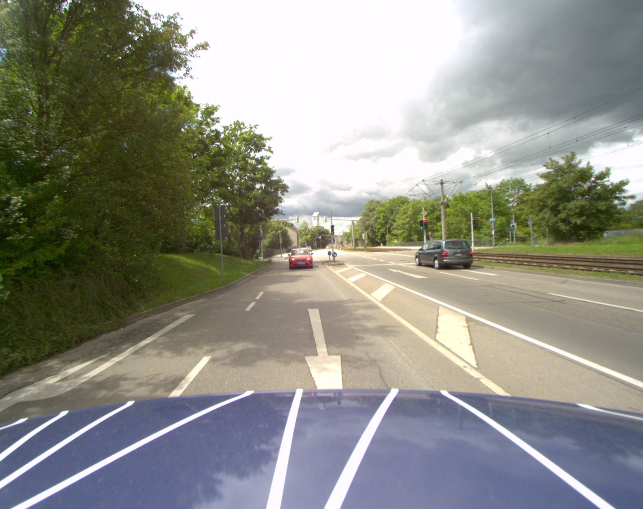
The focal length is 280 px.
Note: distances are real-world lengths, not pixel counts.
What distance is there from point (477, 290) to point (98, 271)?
10829mm

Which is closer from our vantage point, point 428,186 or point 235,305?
point 235,305

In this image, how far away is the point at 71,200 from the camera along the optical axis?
569 centimetres

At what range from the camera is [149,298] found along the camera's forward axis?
8.03 meters

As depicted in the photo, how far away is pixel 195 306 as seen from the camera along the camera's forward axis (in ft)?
27.7

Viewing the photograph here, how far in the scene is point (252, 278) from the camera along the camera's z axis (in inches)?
626

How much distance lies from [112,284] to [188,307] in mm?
2288

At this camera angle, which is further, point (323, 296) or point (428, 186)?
point (428, 186)

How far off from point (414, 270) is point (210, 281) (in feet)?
36.8

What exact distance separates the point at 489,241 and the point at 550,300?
42.2 meters

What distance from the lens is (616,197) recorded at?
2965 centimetres

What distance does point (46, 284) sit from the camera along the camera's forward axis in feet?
16.1

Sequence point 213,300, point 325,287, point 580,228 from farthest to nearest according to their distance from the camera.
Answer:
point 580,228 → point 325,287 → point 213,300

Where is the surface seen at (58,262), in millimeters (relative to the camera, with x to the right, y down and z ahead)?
(-4781, 147, 4747)

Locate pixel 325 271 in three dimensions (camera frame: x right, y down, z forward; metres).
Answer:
(0.20, 1.09, 18.14)

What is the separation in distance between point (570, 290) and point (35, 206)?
13.8 m

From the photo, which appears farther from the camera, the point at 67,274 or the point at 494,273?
the point at 494,273

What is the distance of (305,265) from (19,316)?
16.0 metres

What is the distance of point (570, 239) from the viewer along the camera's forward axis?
1247 inches

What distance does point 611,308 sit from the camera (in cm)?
694

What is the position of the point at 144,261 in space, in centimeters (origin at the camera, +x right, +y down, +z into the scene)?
(-487, 20, 735)

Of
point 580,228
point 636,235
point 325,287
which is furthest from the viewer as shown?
point 580,228

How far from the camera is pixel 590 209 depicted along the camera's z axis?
97.3 feet
